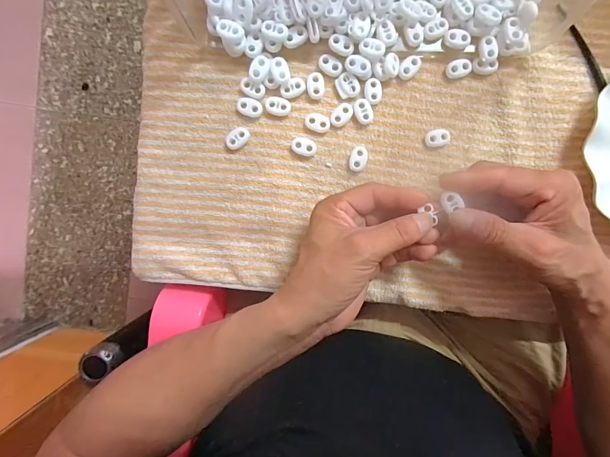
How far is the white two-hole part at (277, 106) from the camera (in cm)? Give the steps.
Edge pixels: (264, 106), (291, 106)
Actual size ≈ 2.4 cm
Apparent size = 291 - 264 = 27 px
Focal length ≈ 330 px
Depth = focal length · actual size / apparent size = 330 · 2.4 / 27 = 29.3 cm
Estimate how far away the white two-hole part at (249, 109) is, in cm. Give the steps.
Edge pixels: (236, 107), (262, 107)
Actual size ≈ 2.4 cm
Apparent size = 262 - 236 = 26 px
Depth = focal length · actual size / apparent size = 330 · 2.4 / 26 = 30.5 cm
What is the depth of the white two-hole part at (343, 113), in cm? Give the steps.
Edge pixels: (331, 125), (352, 105)
Actual size ≈ 2.6 cm
Apparent size = √((352 - 331)² + (125 - 105)²) = 29 px
Depth = focal length · actual size / apparent size = 330 · 2.6 / 29 = 29.6 cm
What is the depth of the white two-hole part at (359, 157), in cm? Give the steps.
Edge pixels: (358, 145), (358, 172)
Actual size ≈ 2.4 cm
Apparent size = 172 - 145 = 27 px
Depth = focal length · actual size / apparent size = 330 · 2.4 / 27 = 29.3 cm
